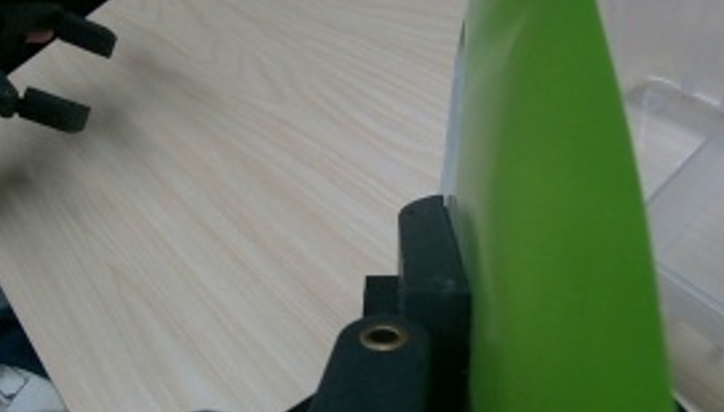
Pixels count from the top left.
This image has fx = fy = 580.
Does point column 236, row 290 sit beyond the 90 centimetres mark from the camera?
(a) No (b) Yes
(a) No
Is it the case that point column 709, row 20 is closer to the camera than point column 1, row 247?
(a) Yes (b) No
(a) Yes
Judging from the image, how far is point column 174, row 30 from point column 1, row 28?
(a) 17.1 centimetres (b) 30.8 centimetres
(a) 17.1 centimetres
From the camera's point of view, which is nearer: point column 174, row 30 or point column 1, row 28?
(a) point column 1, row 28 (b) point column 174, row 30
(a) point column 1, row 28
Camera-to-point column 108, row 357 range?
(a) 60.4 centimetres (b) 22.3 centimetres (c) 36.7 centimetres (d) 99.5 centimetres
(c) 36.7 centimetres
In this picture, how far from the camera is point column 327, row 234?
(a) 36.9 centimetres (b) 24.6 centimetres
(a) 36.9 centimetres
Estimate the distance that separates point column 709, row 20 and point column 327, row 234.
(a) 13.7 centimetres (b) 24.7 centimetres
(b) 24.7 centimetres
